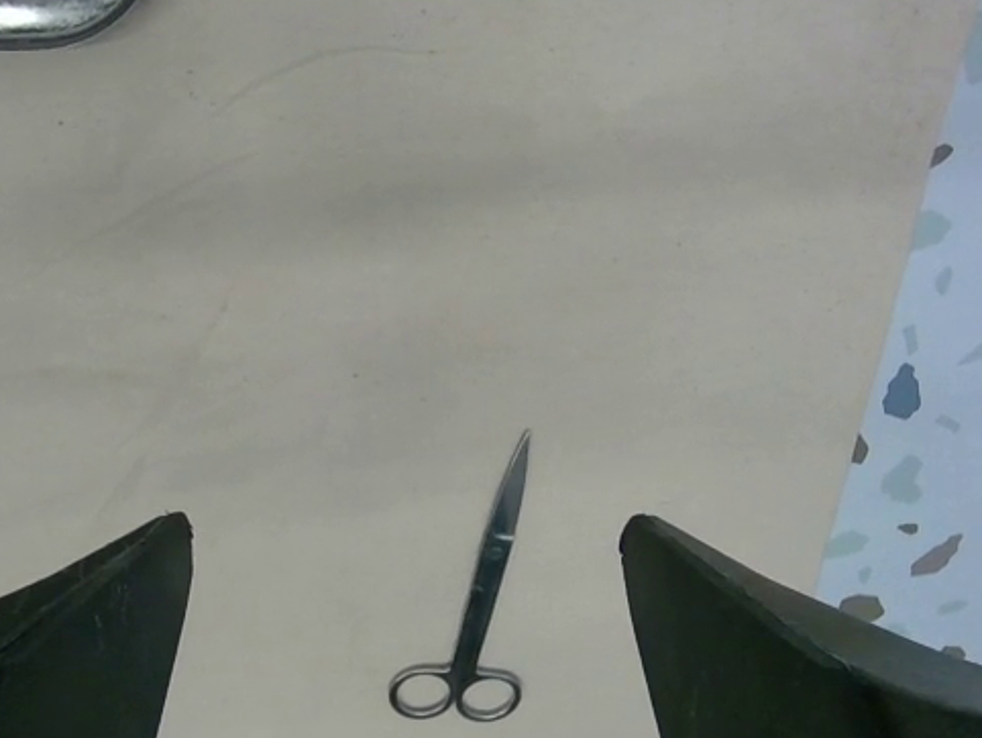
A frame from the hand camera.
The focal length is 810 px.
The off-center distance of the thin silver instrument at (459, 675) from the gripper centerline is 1.9 cm right.
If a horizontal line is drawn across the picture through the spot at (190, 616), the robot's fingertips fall above it.
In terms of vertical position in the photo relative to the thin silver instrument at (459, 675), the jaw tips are further up.
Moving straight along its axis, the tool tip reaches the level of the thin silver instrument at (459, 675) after 4.7 cm.
